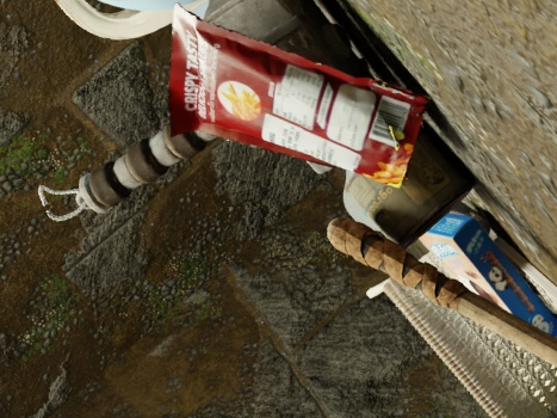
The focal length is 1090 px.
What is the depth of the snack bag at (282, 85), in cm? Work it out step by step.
Opposite edges: (169, 68), (414, 149)
Real size ≈ 20.3 cm
Size in pixels = √((414 − 169)² + (149 − 68)²) = 258 px
Distance from the camera = focal length × real size ÷ size in pixels = 1090 × 20.3 ÷ 258 = 85.8 cm
